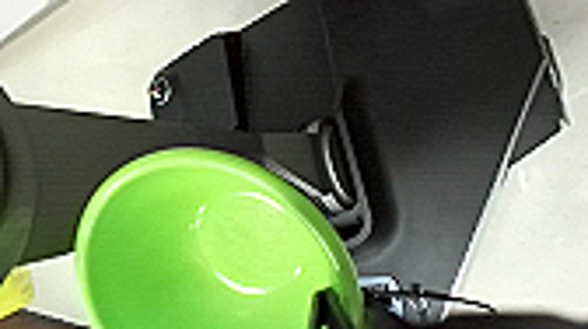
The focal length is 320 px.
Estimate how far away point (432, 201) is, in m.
0.38
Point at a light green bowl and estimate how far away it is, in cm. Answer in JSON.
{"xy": [218, 239], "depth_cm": 18.1}
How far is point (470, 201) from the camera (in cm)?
36.1
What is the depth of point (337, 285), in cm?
13.2
